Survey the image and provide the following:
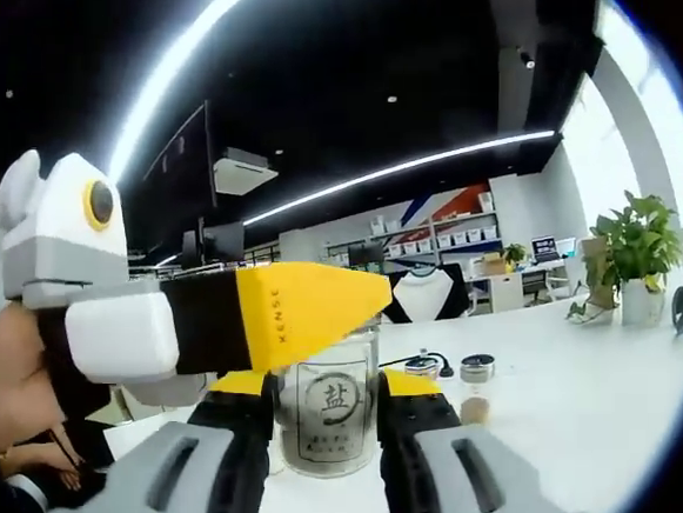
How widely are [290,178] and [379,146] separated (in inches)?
62.62

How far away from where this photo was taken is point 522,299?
7.132ft

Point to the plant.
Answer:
(640, 255)

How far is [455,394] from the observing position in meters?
0.404

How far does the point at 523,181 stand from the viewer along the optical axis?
3.910 m

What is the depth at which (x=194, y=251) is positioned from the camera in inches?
70.90

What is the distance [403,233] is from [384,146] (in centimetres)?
227.4

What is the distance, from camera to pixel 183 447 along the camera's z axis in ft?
0.149

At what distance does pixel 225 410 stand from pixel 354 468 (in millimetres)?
64

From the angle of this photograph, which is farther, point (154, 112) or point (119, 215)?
point (154, 112)

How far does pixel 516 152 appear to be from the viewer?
12.452ft

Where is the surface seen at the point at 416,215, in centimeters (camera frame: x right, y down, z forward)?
(168.9, -90.6, 531.6)

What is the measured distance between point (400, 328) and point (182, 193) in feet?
3.293

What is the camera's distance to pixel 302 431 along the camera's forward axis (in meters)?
0.081

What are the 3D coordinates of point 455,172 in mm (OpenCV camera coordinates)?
(2500, -1821, 4763)

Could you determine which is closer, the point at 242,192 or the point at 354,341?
the point at 354,341

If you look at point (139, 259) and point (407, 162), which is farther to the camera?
point (139, 259)

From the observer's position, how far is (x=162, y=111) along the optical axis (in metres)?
1.701
